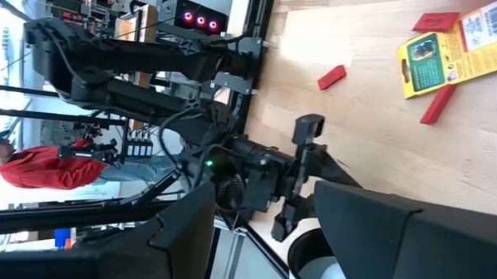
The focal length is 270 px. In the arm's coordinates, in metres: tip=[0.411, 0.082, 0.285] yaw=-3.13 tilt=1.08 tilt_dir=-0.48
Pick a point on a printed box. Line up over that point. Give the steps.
Printed box: pixel (447, 53)
Spot straight below the gripper: right of the image
Error right in the image ≈ -0.041 m
Error up in the image ≈ 0.140 m
Image right, in the arm's axes = (cos(yaw), sin(yaw)) = (cos(-3.13), sin(-3.13)) = (-1.000, -0.012)
Image up, in the arm's axes = (-sin(yaw), cos(yaw)) = (0.012, -1.000)
Move = error right * image right + error up * image up = -0.041 * (-1.000, -0.012) + 0.140 * (0.012, -1.000) = (0.043, -0.140) m
New position = tip + move = (0.411, 0.082) + (0.043, -0.140) = (0.454, -0.058) m
Distance to move = sqrt(0.043^2 + (-0.140)^2) = 0.146 m
Lined up before moving (within 0.02 m)? 0.146 >= 0.02, so no
